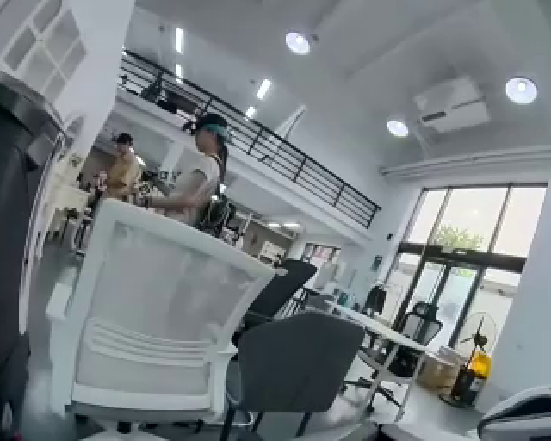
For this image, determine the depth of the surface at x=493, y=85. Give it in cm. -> about 335.2 cm
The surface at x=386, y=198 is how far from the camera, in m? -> about 6.579 m
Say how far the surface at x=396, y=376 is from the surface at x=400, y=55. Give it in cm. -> about 505.1 cm
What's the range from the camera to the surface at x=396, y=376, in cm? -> about 155.6 cm
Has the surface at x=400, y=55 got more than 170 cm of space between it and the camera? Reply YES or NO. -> YES
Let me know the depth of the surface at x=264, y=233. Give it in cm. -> about 633.9 cm
